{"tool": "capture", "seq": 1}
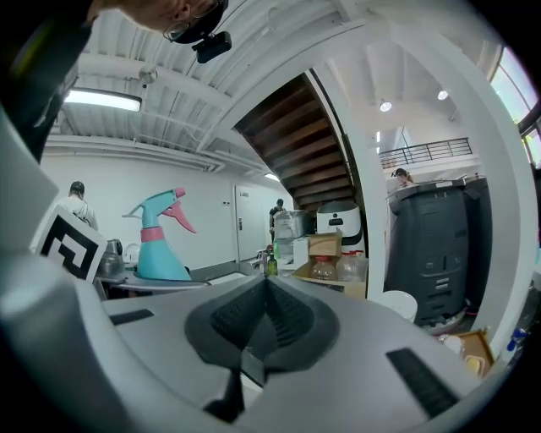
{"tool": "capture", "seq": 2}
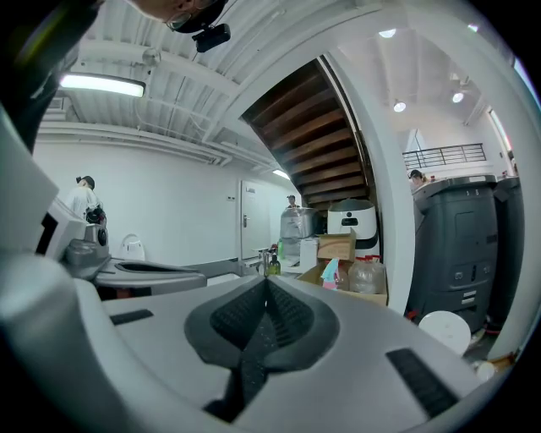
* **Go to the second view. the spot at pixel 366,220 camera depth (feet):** 4
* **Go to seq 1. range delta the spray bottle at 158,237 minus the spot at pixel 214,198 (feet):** -9
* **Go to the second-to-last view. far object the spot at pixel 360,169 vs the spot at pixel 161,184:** spot at pixel 161,184
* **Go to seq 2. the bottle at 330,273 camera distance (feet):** 1
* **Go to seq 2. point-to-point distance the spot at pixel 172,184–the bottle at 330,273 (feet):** 9
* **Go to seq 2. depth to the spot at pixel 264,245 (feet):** 11
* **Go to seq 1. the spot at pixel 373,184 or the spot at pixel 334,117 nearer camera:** spot at pixel 373,184
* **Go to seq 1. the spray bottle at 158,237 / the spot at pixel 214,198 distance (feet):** 10
